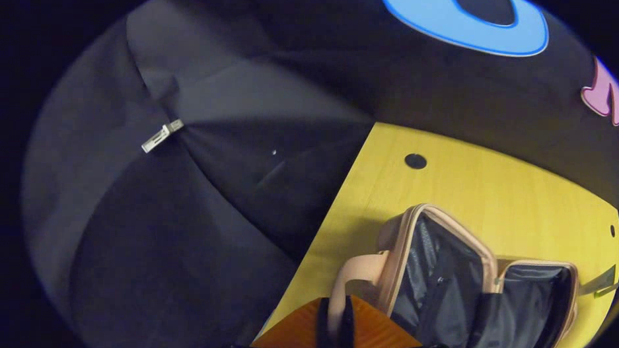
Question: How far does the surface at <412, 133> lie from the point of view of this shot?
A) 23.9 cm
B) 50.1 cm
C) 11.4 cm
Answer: B

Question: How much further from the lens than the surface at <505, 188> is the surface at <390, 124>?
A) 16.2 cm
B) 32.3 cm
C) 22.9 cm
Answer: C

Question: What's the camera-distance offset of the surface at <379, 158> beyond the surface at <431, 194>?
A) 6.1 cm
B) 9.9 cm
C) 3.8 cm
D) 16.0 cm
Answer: B

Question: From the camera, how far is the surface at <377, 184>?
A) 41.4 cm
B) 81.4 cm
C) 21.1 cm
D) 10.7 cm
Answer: A

